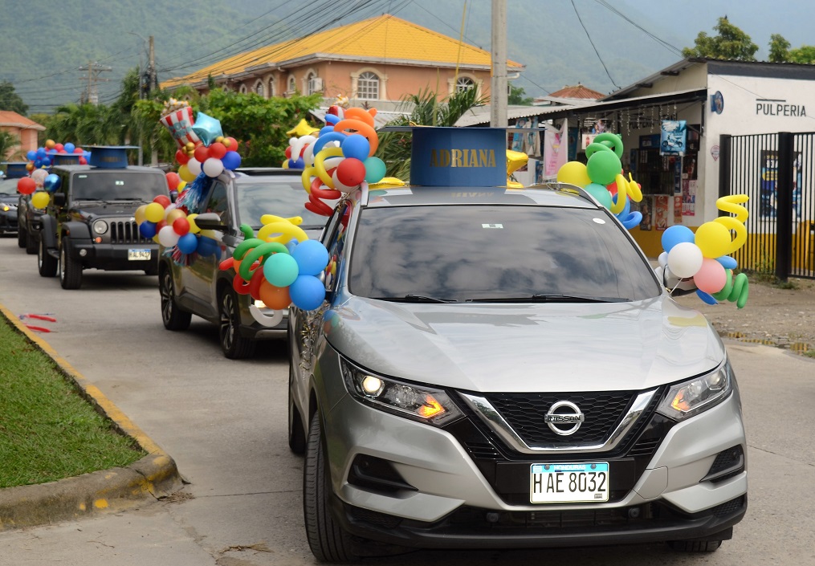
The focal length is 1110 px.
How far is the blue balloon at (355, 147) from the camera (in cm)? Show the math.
Edges: (341, 146), (369, 146)
Physical size ~ 17.7 cm
Size in pixels = 369 - 341 = 28 px
Depth = focal length * physical size / size in pixels = 1110 * 17.7 / 28 = 701.7 cm
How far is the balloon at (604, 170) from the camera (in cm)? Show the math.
Edges: (586, 168), (622, 168)
Physical size ~ 24.3 cm
Size in pixels = 622 - 586 = 36 px
Depth = focal length * physical size / size in pixels = 1110 * 24.3 / 36 = 749.2 cm
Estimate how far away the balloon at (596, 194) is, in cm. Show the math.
Edges: (585, 186), (611, 207)
Physical size ~ 22.5 cm
Size in pixels = sqrt((611 - 585)**2 + (207 - 186)**2) = 33 px
Depth = focal length * physical size / size in pixels = 1110 * 22.5 / 33 = 756.8 cm
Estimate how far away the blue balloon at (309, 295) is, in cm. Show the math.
Edges: (289, 292), (325, 292)
Physical size ~ 18.5 cm
Size in pixels = 325 - 289 = 36 px
Depth = focal length * physical size / size in pixels = 1110 * 18.5 / 36 = 570.4 cm
